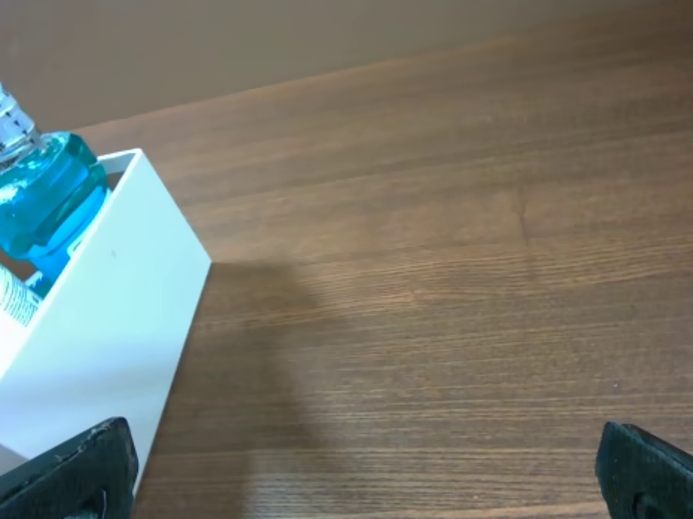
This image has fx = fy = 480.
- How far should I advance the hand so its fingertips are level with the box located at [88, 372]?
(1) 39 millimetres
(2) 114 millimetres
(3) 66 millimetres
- (2) 114 millimetres
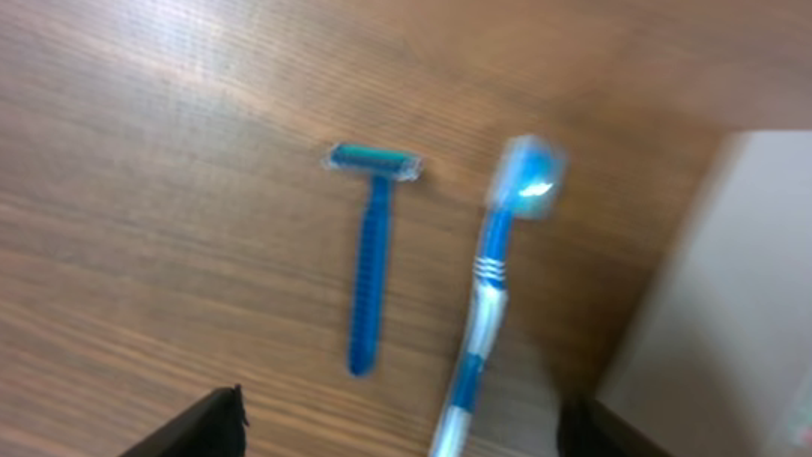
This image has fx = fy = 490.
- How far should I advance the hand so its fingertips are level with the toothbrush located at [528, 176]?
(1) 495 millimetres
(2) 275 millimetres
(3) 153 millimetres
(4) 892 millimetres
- (3) 153 millimetres
